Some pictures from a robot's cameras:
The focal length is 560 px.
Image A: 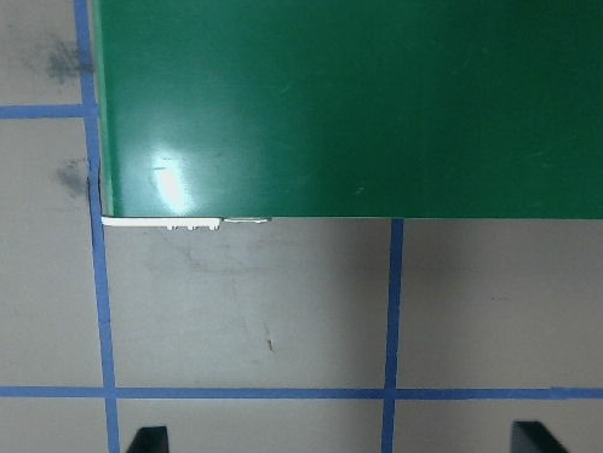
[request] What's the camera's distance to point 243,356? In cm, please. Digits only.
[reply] 47.4
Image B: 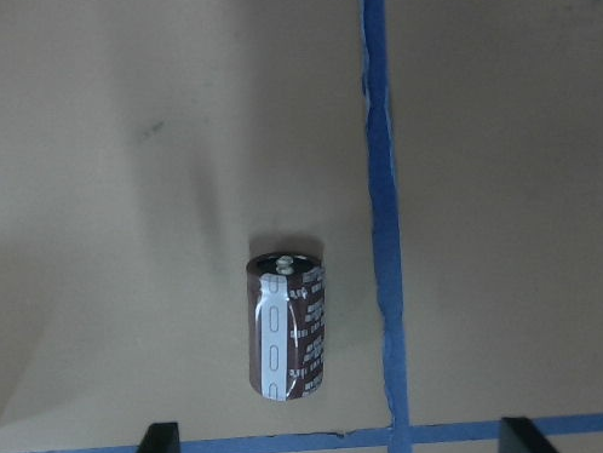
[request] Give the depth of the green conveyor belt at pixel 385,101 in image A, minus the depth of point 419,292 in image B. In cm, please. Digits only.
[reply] 13.3
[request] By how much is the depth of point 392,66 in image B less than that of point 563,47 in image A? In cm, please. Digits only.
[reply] 15.4
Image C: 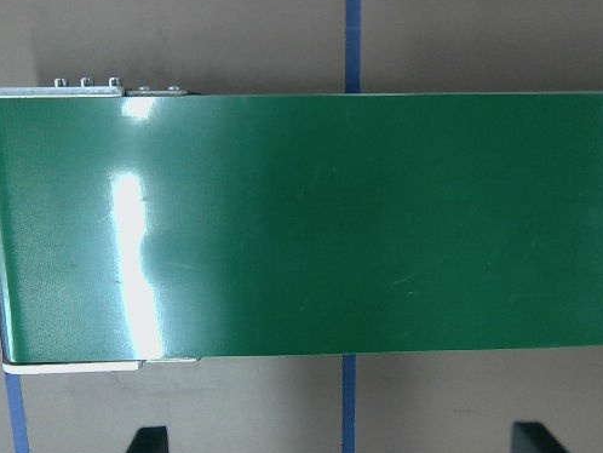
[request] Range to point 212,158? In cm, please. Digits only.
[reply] 30.9
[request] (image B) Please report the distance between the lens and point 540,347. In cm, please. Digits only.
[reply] 23.9
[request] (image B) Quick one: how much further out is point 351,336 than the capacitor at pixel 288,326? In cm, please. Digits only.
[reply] 3.3
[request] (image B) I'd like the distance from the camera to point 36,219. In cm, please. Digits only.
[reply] 22.6
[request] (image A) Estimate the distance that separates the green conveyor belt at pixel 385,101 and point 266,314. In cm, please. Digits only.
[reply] 20.2
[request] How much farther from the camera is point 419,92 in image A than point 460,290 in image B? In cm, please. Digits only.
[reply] 13.3
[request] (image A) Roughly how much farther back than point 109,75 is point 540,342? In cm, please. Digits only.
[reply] 11.4
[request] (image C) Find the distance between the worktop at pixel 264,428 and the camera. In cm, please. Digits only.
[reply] 41.6
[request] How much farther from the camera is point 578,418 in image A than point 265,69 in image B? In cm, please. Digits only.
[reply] 28.1
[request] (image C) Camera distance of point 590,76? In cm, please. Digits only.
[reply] 38.3
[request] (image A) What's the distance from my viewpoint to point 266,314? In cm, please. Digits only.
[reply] 46.6
